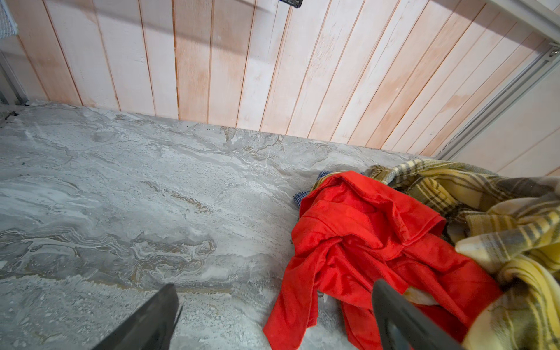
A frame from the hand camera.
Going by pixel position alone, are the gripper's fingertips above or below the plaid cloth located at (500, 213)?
below
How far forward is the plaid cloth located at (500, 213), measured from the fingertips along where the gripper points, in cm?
around 10.1 cm
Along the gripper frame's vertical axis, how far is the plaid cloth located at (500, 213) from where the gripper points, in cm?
down 3.0 cm
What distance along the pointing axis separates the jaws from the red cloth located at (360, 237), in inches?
around 4.1 in
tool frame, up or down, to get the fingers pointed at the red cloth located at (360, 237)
down
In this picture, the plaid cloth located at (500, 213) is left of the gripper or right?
right
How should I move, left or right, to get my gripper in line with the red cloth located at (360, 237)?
right
